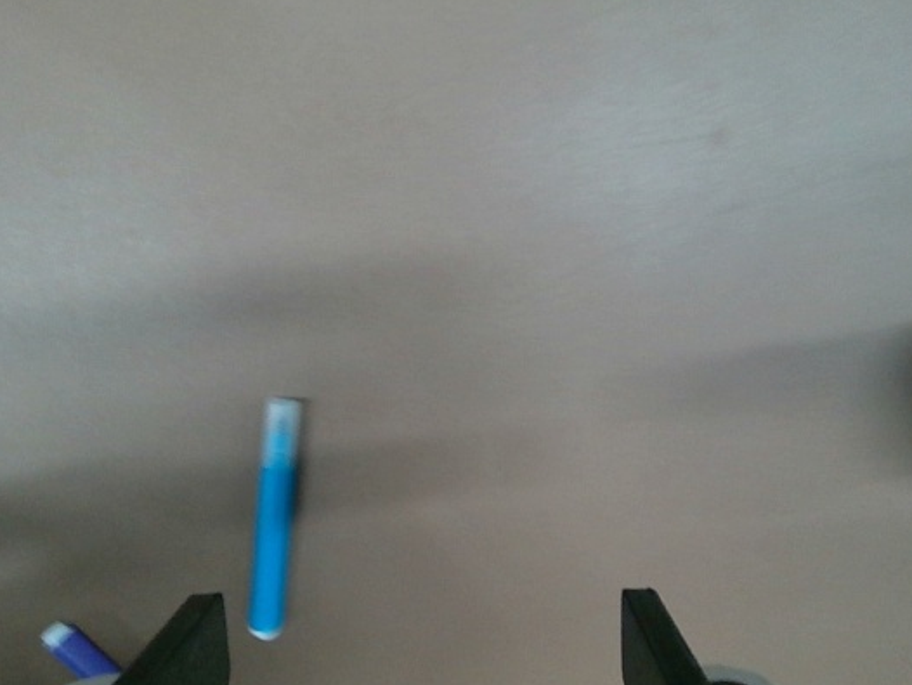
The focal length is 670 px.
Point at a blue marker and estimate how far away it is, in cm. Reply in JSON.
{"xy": [281, 411], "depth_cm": 34.4}
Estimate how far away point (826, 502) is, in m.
0.351
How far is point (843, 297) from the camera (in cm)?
33.0
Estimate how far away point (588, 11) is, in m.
0.306
